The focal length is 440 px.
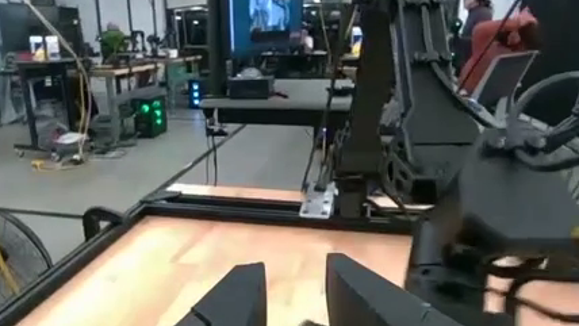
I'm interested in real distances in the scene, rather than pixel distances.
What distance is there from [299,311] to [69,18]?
4.832 m

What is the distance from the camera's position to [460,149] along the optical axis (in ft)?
1.185

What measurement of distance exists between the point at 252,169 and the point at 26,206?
1.806 m

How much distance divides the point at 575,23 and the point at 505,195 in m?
4.190

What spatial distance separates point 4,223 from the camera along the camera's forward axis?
1470 mm

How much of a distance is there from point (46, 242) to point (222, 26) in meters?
2.011

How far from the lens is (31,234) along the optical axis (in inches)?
59.54

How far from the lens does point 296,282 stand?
1.856 feet

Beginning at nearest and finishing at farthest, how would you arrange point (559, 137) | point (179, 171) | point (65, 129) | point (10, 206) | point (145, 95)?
point (559, 137), point (10, 206), point (179, 171), point (65, 129), point (145, 95)

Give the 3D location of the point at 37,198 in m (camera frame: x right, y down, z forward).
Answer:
(-1.909, 0.262, 3.131)

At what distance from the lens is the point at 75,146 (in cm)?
409.7

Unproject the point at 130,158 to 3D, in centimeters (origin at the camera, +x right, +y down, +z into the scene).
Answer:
(-155.7, -4.0, 416.8)

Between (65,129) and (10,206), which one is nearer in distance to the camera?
(10,206)

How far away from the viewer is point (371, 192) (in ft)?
2.600

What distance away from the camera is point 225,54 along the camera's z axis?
1125 millimetres

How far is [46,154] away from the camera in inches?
162.99

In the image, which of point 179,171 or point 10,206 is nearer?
point 10,206

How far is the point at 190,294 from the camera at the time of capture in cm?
52.9

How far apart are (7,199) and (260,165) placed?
6.731 feet

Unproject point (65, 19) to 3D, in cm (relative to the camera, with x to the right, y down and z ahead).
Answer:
(-228.3, -146.3, 435.1)

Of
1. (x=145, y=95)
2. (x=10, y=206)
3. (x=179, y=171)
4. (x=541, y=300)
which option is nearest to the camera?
(x=541, y=300)

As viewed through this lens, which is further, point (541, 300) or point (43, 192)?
point (43, 192)

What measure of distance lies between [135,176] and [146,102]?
1501 mm
